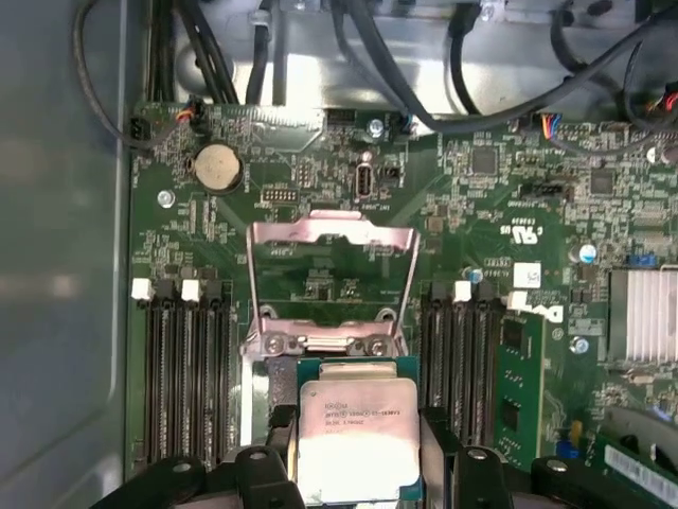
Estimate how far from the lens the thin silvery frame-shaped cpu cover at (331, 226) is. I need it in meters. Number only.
0.19

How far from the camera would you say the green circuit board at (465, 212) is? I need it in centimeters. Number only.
20

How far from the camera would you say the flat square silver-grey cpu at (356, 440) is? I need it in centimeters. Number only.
15

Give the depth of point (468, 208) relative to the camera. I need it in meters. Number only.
0.20

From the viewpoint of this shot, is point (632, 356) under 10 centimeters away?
No.

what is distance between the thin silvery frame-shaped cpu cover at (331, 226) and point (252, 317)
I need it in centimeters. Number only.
5

